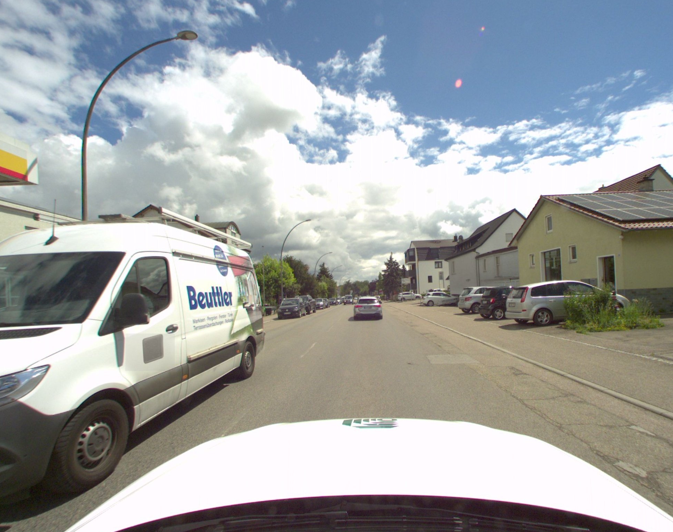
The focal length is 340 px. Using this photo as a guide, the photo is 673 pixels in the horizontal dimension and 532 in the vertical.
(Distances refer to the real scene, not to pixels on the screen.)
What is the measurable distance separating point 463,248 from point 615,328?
47.6 metres

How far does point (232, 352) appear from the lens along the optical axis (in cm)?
555

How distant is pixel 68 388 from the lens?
287 cm

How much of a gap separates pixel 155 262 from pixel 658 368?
7.78 m

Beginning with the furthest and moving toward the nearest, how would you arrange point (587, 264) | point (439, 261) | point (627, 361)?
point (439, 261) → point (587, 264) → point (627, 361)

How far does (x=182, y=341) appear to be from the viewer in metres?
4.30

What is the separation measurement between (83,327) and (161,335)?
79 centimetres

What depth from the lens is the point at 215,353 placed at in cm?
527

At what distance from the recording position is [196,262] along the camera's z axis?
16.8ft

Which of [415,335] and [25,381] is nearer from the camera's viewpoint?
[25,381]

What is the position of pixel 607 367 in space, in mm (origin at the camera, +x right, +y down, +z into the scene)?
(4843, 1782, 5483)

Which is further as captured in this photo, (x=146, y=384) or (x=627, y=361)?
(x=627, y=361)

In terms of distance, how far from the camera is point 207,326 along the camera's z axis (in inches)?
198

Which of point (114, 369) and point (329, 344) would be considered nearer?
point (114, 369)

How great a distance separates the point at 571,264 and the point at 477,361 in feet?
43.9

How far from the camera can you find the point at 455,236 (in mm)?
70609

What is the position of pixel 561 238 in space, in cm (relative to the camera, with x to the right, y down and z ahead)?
(1224, -148, 1737)

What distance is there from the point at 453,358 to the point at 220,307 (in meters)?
5.06

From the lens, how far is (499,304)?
1459cm

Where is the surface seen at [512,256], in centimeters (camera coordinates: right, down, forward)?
(1481, -76, 2709)

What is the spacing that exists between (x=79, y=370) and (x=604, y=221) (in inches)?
705

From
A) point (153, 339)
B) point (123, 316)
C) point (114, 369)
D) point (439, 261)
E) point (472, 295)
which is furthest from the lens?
point (439, 261)

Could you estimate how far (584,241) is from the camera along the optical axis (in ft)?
51.1
